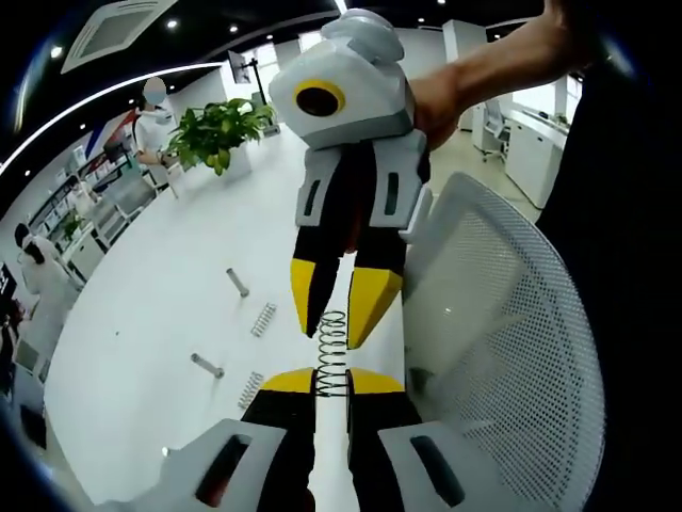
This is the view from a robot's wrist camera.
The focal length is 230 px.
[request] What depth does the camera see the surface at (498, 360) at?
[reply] 0.164 m
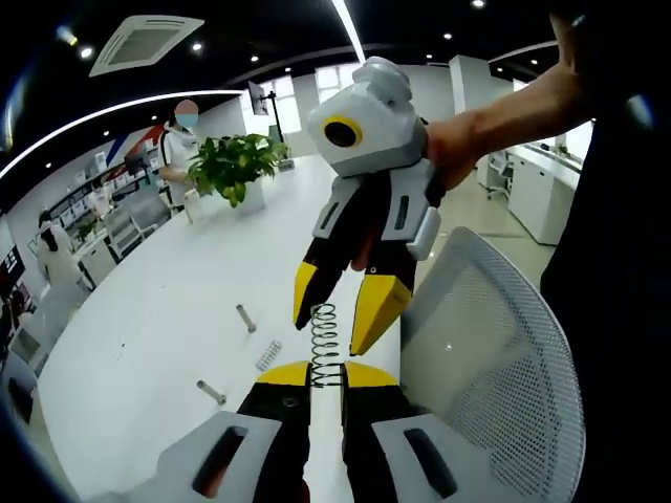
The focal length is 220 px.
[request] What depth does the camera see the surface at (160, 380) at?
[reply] 0.264 m
